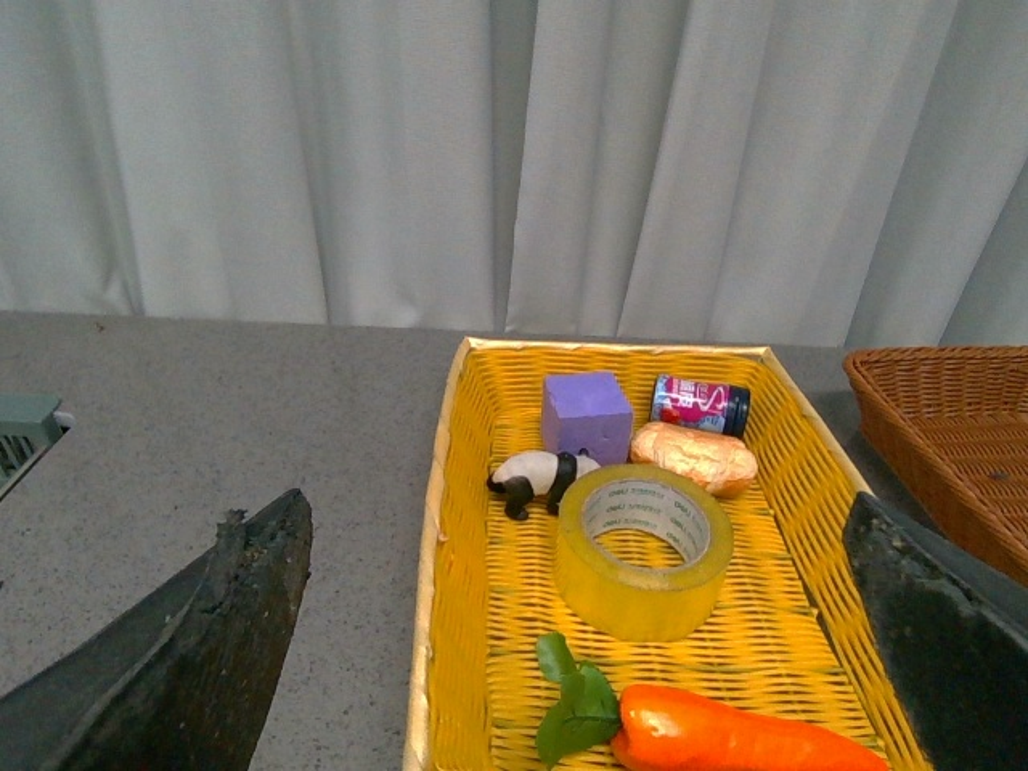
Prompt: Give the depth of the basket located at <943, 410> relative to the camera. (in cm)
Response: roughly 60.6 cm

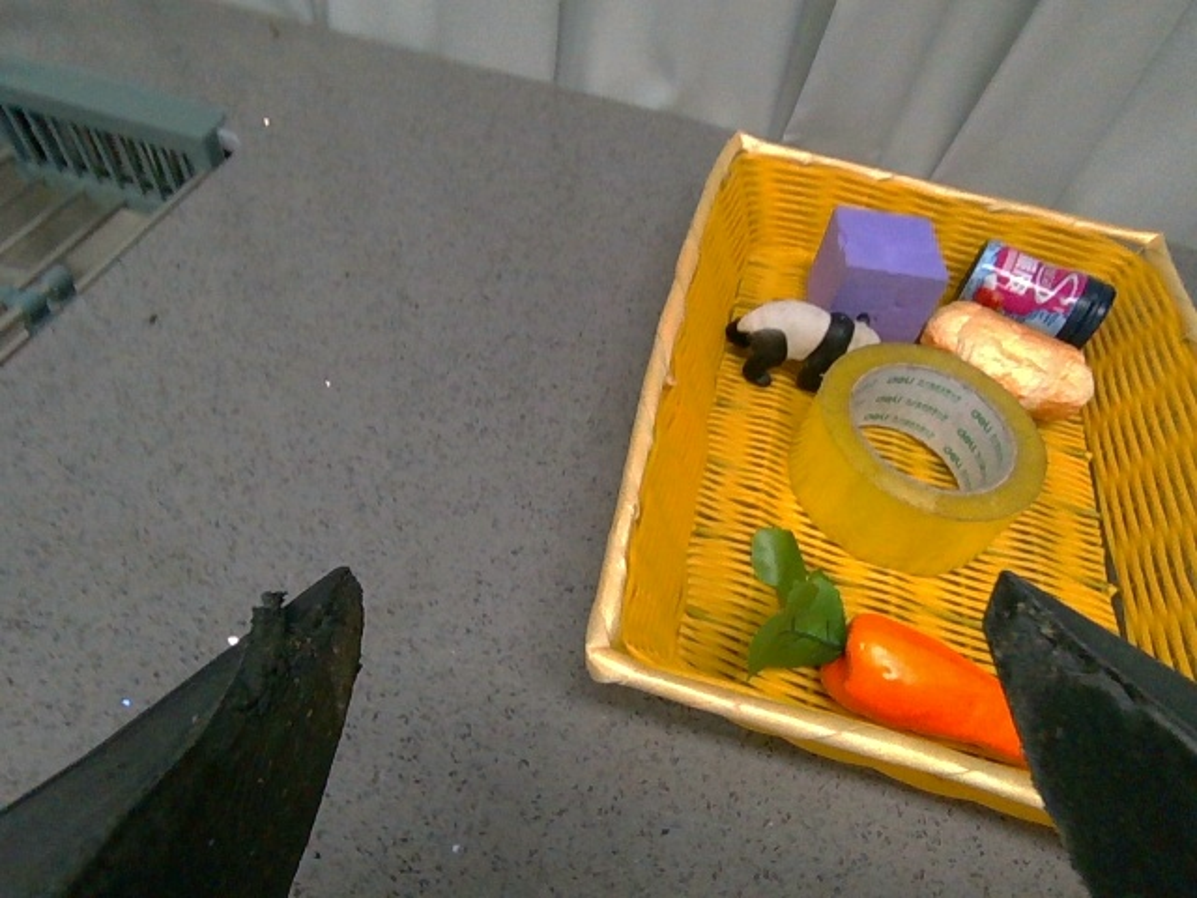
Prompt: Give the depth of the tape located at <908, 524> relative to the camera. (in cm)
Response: roughly 33.6 cm

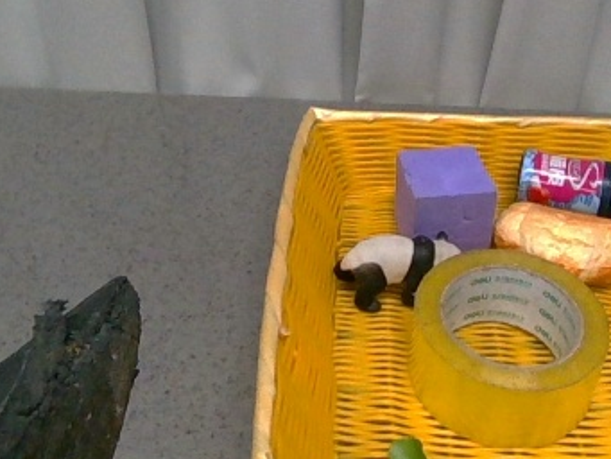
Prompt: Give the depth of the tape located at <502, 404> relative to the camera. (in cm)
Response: roughly 37.1 cm

